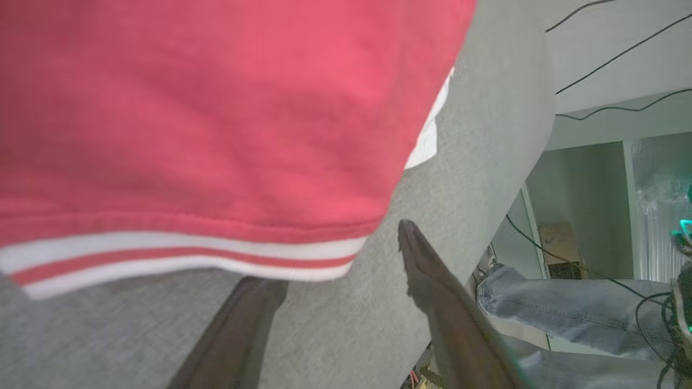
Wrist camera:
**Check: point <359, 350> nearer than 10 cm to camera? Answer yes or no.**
no

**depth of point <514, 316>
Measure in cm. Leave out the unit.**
78.9

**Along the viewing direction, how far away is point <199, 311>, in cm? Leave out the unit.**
10.0

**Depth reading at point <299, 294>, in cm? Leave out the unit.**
12.9

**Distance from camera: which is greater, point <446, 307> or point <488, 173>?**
point <488, 173>

